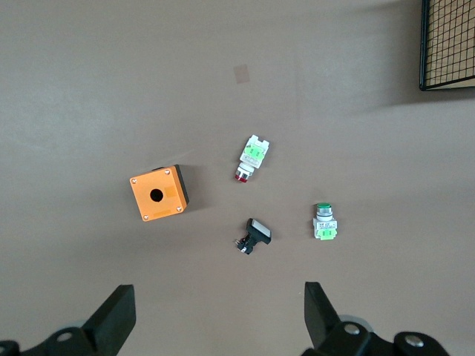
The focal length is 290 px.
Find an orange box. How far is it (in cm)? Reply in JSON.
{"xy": [159, 189], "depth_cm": 47.0}
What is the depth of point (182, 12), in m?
0.482
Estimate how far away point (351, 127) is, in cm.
51.7
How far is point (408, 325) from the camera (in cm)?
58.9
